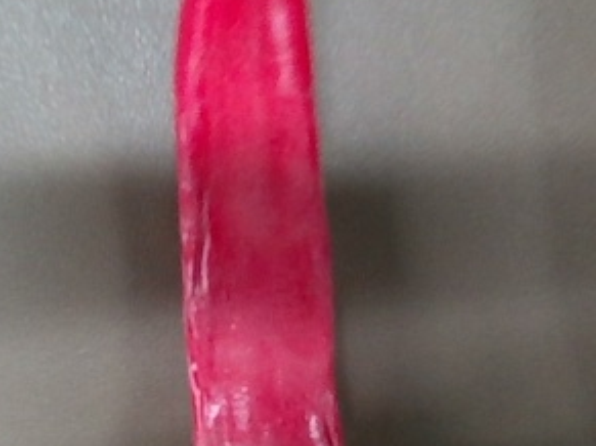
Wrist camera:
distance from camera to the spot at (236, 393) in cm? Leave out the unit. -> 12.6
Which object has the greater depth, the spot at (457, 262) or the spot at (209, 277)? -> spot at (457, 262)
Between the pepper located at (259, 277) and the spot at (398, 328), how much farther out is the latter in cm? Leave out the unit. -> 2.6
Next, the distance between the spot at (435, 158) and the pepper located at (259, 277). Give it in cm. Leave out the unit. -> 4.5
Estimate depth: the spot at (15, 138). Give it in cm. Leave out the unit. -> 14.2
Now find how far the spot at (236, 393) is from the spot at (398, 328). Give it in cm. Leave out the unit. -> 4.2
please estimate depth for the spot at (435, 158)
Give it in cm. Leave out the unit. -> 15.1
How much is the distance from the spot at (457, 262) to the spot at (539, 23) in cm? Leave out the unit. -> 4.7
